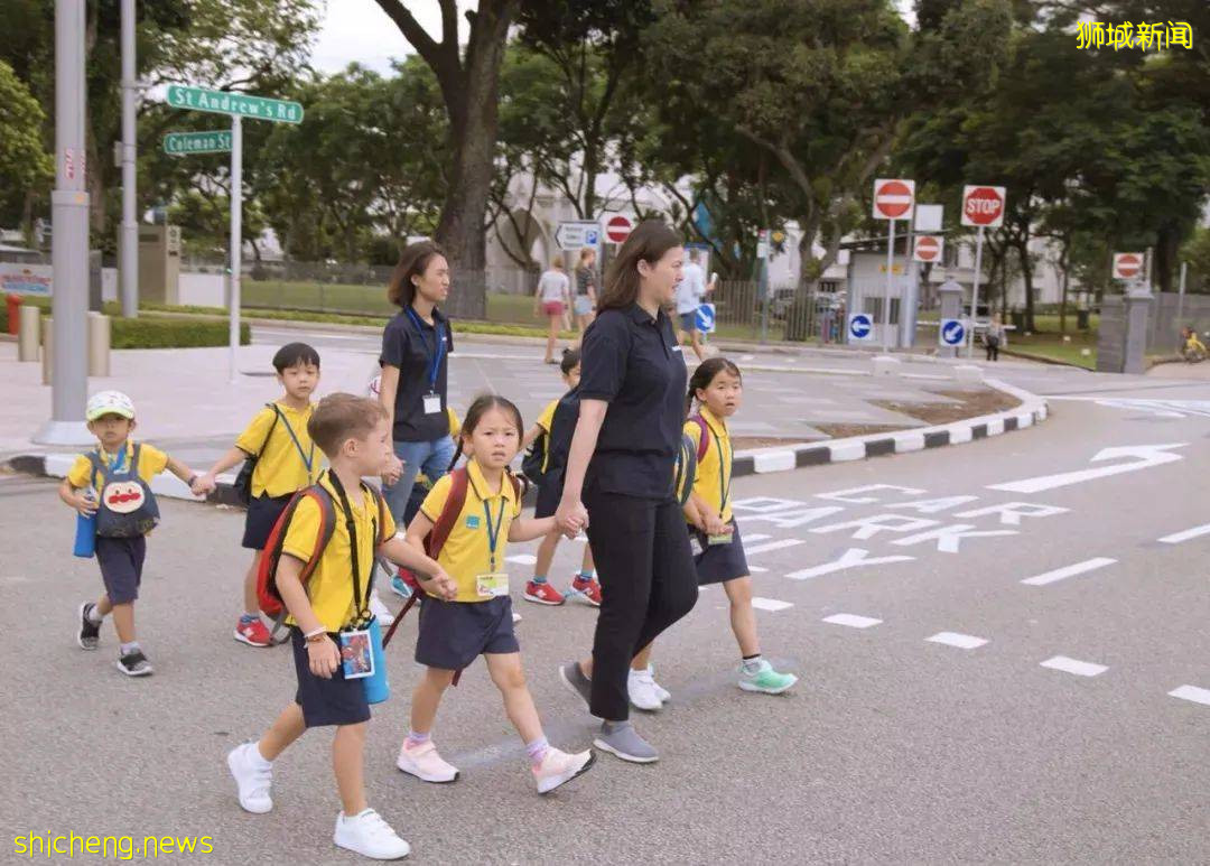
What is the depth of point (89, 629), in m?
5.441
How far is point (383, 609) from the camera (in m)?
6.043
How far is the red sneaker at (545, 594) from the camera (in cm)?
659.0
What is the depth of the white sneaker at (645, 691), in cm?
492.2
